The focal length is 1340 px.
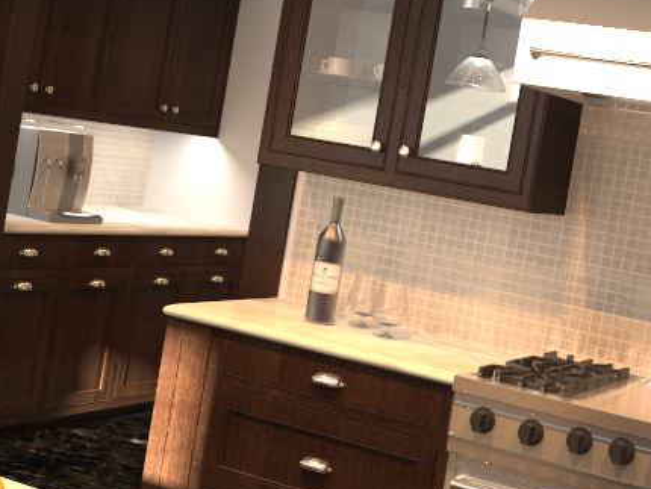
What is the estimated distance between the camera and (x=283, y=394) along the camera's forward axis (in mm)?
3705

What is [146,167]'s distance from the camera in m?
7.10

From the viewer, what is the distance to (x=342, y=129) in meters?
3.97

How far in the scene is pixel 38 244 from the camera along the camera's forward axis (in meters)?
5.46

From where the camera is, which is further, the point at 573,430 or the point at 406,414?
the point at 406,414

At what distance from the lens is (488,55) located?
3.75 m

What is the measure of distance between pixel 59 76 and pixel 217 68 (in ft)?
3.82

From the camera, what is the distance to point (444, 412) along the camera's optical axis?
3.47m

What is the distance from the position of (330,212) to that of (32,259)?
1.64m

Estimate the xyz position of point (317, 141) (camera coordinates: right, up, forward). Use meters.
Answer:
(-0.02, 0.31, 4.01)

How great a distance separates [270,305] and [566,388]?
117cm

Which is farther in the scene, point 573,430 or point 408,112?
point 408,112

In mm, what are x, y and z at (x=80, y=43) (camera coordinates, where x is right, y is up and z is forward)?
(-1060, 879, 5884)

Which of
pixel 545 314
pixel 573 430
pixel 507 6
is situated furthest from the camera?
pixel 545 314

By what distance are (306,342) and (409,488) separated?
475 mm

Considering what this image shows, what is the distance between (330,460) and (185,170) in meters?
3.58

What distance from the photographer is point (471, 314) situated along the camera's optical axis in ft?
13.4

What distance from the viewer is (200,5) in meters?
6.58

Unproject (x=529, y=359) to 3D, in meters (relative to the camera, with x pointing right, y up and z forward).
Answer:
(0.57, -0.32, 3.70)

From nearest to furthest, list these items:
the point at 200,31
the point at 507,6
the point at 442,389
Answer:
the point at 442,389 → the point at 507,6 → the point at 200,31

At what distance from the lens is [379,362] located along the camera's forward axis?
3541 millimetres

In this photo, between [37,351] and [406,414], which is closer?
[406,414]

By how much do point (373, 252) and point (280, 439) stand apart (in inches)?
30.9
